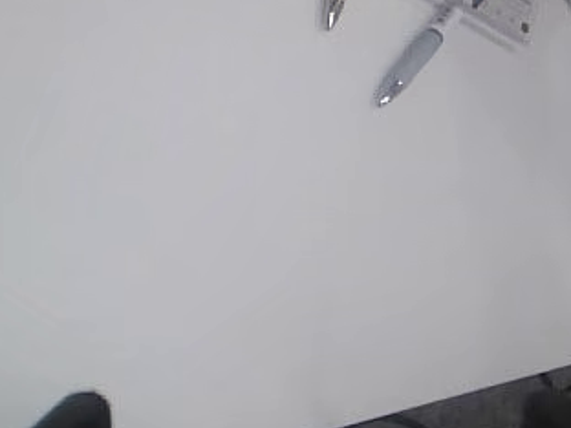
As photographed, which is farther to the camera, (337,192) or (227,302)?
(337,192)

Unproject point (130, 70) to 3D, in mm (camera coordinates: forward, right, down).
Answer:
(417, -71, -66)

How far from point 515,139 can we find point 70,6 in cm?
26.5

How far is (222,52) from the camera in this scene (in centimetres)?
44.1

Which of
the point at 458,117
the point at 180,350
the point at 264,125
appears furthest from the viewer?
the point at 458,117

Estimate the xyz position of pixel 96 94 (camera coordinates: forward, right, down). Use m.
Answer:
(0.407, -0.085, -0.054)

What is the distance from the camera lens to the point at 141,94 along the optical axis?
1.371 feet

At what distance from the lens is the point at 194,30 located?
0.43m

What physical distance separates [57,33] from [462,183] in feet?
0.77

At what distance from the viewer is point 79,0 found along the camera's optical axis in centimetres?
40.9

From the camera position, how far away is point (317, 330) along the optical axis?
448mm

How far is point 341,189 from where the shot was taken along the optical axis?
0.47 metres

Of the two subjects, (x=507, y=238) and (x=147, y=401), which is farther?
(x=507, y=238)

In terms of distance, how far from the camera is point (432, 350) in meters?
0.48

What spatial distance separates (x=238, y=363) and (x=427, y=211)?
0.14 m

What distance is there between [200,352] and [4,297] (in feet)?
0.30

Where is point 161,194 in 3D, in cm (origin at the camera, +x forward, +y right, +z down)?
(41.7, -5.7, -0.9)

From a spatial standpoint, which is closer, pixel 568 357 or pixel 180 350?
pixel 180 350

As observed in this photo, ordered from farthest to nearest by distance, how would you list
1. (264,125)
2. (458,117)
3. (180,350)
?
(458,117) > (264,125) > (180,350)

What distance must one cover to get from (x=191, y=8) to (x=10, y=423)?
0.678ft

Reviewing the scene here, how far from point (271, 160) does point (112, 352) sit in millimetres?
122

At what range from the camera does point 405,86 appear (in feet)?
1.61

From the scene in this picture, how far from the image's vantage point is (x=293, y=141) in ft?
1.49
